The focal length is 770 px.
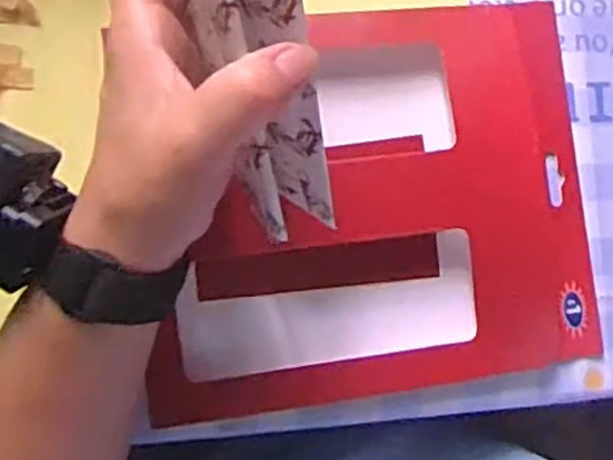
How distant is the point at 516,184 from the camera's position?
391 millimetres

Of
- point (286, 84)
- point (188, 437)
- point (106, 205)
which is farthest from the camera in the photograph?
point (188, 437)

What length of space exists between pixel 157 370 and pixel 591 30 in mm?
290

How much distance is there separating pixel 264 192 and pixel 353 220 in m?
0.096

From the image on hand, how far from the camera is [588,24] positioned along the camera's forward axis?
412 mm

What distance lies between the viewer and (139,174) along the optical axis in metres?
0.276

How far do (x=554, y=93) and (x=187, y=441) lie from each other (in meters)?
0.261

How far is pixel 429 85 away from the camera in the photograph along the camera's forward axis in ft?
1.310

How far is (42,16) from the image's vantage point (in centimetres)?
39.3

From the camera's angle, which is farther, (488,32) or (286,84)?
(488,32)

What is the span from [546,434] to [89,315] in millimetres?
454

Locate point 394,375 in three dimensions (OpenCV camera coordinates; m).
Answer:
(0.045, 0.075, 0.394)

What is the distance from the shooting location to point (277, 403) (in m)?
0.390

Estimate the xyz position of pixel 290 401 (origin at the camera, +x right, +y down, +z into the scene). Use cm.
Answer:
(-0.8, 8.7, 39.0)

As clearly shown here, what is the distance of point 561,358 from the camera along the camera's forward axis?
1.301 ft

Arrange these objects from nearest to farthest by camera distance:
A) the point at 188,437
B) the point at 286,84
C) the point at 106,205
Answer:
the point at 286,84, the point at 106,205, the point at 188,437

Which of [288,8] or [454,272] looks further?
[454,272]

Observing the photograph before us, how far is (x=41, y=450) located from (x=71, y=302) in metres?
0.071

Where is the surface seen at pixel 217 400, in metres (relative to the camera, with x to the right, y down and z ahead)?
(-0.043, 0.083, 0.381)

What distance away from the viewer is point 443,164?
0.382 meters

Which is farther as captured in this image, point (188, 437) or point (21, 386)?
point (188, 437)

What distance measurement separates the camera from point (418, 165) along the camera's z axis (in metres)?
0.383

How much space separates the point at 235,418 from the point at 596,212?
0.220 meters
